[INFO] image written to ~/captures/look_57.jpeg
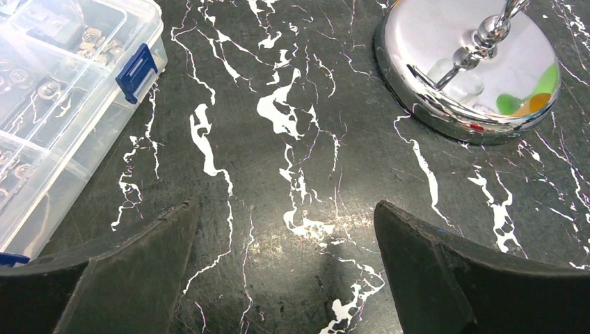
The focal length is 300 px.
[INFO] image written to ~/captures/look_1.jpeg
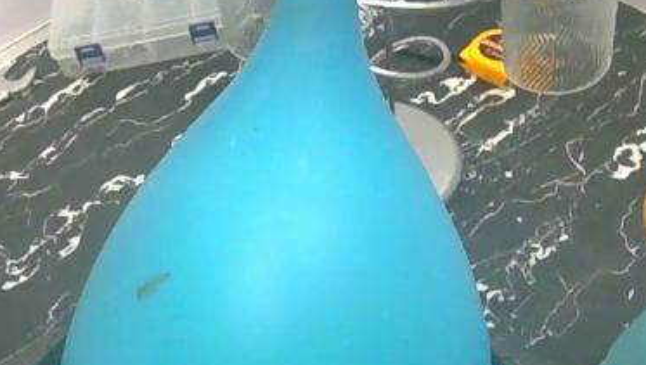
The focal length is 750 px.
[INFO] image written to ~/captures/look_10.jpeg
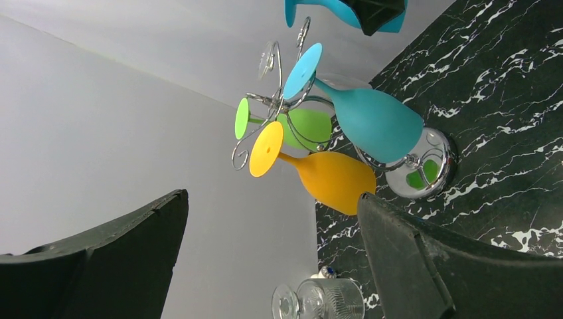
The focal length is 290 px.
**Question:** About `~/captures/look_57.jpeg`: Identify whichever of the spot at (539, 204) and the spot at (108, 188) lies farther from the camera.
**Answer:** the spot at (539, 204)

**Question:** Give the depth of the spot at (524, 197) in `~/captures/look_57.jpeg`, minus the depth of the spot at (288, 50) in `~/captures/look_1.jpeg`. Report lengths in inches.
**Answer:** 4.2 in

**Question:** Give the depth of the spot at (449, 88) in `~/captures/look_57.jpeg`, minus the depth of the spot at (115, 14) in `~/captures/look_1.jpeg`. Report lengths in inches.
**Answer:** -22.8 in

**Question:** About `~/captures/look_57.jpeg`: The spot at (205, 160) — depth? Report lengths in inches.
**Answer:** about 7.4 in

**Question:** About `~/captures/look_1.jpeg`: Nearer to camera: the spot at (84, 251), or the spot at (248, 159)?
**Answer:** the spot at (248, 159)

